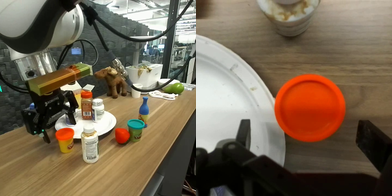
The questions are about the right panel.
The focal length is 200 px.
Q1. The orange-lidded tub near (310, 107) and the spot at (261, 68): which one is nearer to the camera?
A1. the orange-lidded tub near (310, 107)

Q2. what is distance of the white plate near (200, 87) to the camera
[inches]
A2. 7.8 in

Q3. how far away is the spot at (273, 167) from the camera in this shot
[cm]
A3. 8.9 cm

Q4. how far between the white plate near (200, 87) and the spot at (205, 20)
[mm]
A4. 67 mm

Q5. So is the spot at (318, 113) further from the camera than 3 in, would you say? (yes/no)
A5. yes

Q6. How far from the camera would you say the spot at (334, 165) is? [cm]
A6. 21.6 cm

